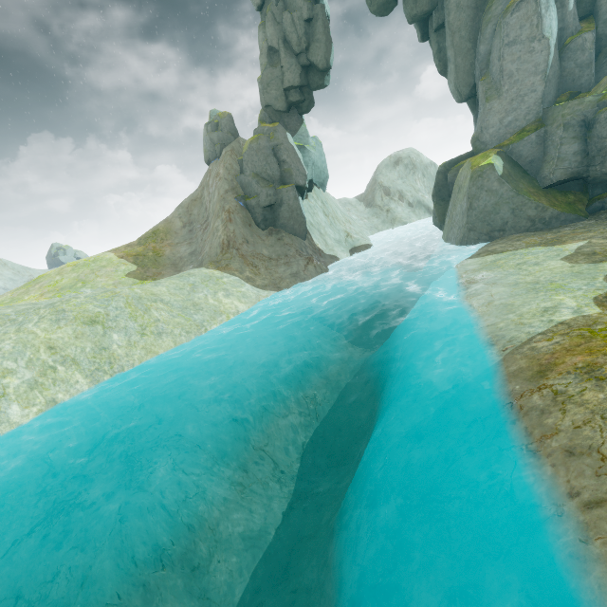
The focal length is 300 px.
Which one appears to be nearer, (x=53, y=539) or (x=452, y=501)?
(x=452, y=501)

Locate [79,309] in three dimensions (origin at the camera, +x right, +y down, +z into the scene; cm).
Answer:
(-1215, 33, 1644)

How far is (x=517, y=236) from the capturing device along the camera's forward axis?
62.2 ft

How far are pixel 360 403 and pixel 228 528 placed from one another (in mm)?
8221

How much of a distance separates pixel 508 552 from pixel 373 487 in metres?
3.55

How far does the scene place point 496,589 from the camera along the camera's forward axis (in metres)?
4.21

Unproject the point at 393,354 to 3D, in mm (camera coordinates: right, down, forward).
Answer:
(4386, 2483, 14852)

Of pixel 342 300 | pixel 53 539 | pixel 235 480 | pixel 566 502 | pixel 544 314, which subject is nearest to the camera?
pixel 566 502

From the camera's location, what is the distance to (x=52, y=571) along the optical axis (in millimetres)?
8758

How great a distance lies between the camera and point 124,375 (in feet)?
48.9

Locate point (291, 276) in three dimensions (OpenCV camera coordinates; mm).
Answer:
(-995, -2270, 25484)

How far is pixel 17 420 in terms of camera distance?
12086mm

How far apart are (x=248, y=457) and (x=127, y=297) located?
38.8 ft

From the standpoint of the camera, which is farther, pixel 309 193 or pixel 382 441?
pixel 309 193

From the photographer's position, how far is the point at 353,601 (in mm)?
5953

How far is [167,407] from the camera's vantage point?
13883 millimetres

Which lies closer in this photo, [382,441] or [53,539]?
[382,441]

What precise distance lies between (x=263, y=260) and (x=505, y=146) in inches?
776

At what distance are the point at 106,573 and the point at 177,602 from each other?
235cm

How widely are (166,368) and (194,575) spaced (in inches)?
344

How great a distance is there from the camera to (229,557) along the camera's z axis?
10453mm

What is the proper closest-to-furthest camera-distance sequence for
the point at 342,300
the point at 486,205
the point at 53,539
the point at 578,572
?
1. the point at 578,572
2. the point at 53,539
3. the point at 486,205
4. the point at 342,300

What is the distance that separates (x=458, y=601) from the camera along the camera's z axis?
4500 millimetres
